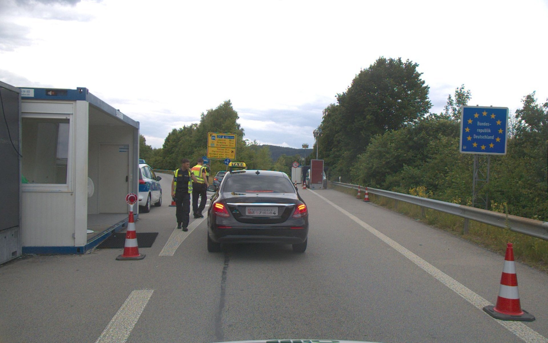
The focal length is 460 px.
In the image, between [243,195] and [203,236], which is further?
[203,236]

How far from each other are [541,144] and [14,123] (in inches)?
656

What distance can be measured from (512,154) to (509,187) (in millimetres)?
4731

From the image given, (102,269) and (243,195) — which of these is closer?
(102,269)

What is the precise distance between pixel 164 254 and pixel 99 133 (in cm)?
701

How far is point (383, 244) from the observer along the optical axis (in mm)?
9758

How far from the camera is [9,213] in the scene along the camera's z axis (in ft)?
25.3

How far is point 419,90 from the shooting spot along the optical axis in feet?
143

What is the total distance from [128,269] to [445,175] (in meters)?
15.0

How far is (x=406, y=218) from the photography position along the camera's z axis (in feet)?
51.5

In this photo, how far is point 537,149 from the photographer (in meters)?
15.2

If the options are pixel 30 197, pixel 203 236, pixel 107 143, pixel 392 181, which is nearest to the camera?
pixel 30 197

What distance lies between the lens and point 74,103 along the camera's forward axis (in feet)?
26.4

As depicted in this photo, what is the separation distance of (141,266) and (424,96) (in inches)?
1600

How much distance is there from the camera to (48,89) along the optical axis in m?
8.00

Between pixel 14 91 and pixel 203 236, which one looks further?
pixel 203 236

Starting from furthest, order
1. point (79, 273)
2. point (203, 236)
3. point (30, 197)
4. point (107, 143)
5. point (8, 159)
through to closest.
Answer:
point (107, 143), point (203, 236), point (30, 197), point (8, 159), point (79, 273)

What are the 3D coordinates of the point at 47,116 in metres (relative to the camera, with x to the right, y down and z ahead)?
(-4.01, -0.86, 8.01)

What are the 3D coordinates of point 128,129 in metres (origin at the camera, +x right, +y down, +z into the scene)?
(-4.52, -1.14, 13.89)

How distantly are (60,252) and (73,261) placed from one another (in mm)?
545

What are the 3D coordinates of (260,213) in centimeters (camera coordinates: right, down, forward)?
(-30, 71, 774)

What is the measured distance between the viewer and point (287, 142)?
4437 centimetres

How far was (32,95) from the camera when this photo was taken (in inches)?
312
